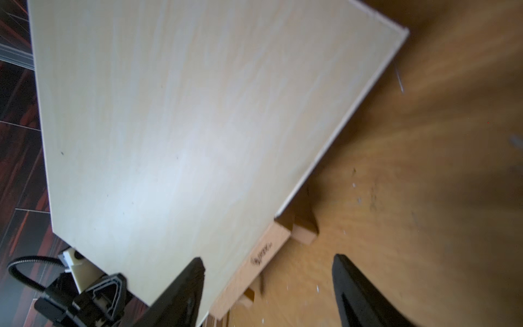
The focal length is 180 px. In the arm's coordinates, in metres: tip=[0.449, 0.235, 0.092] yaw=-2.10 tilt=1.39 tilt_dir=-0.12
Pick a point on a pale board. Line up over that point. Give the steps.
Pale board: pixel (198, 101)
Going straight down, the gripper lands at: (383, 280)
Error right in the picture ≈ -0.010 m
Error up in the picture ≈ 0.111 m
Picture right, in the arm's axes = (cos(yaw), sin(yaw)) = (cos(-2.10), sin(-2.10)) = (-0.505, -0.863)
Picture up, in the arm's axes = (-sin(yaw), cos(yaw)) = (0.863, -0.505)
Move = error right · picture right + error up · picture up = -0.010 · (-0.505, -0.863) + 0.111 · (0.863, -0.505) = (0.101, -0.047) m
New position = tip + move = (0.449, 0.235) + (0.101, -0.047) = (0.550, 0.188) m
Distance to move = √(0.101² + (-0.047)²) = 0.111 m
Lined up before moving (within 0.02 m)? 0.111 ≥ 0.02, so no
